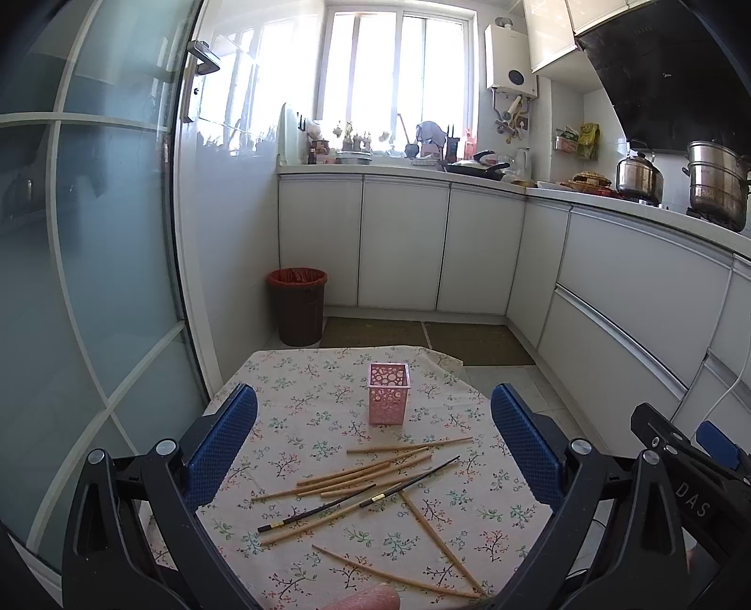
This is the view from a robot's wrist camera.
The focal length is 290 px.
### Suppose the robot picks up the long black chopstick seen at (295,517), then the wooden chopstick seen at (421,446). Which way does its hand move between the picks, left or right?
right

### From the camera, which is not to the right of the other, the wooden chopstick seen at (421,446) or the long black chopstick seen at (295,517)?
the long black chopstick

